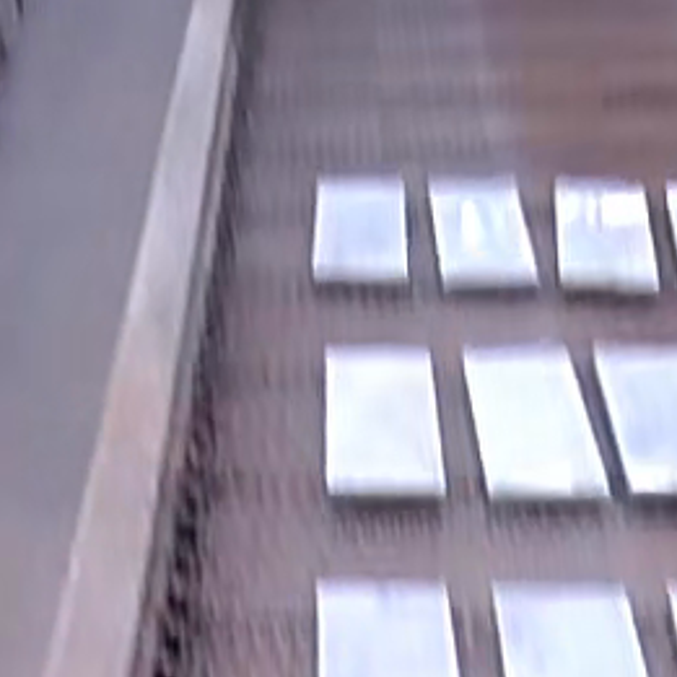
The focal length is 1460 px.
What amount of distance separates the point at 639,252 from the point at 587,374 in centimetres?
21.4

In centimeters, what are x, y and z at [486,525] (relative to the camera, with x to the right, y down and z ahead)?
(9.5, 12.0, 96.1)

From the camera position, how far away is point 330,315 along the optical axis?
1.185 metres

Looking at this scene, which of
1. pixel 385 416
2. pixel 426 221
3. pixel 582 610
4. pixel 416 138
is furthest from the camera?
pixel 416 138

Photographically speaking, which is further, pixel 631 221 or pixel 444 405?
pixel 631 221

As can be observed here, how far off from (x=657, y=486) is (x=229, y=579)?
0.305m

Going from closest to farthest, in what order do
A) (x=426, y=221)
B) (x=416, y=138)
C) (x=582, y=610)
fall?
(x=582, y=610), (x=426, y=221), (x=416, y=138)

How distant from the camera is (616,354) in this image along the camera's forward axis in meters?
1.135

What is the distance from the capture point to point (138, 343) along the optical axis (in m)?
1.143

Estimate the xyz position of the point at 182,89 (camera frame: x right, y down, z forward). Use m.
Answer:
(-0.173, -0.277, 1.604)

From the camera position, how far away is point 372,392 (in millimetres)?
1076

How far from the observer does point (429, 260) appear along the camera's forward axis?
4.138ft

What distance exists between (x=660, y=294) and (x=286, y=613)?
499mm

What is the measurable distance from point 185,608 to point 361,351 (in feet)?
0.959

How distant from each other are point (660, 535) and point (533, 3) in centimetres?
109.7

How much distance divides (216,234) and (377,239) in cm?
14.6

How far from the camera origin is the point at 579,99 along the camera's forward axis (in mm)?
1611

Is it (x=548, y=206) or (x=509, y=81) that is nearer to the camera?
(x=548, y=206)

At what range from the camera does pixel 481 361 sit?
1.116 metres

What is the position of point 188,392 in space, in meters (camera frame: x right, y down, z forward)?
(-0.112, 0.041, 1.085)

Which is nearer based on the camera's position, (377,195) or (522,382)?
(522,382)

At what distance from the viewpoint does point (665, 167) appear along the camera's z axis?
1452mm

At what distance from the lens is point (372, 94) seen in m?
1.605
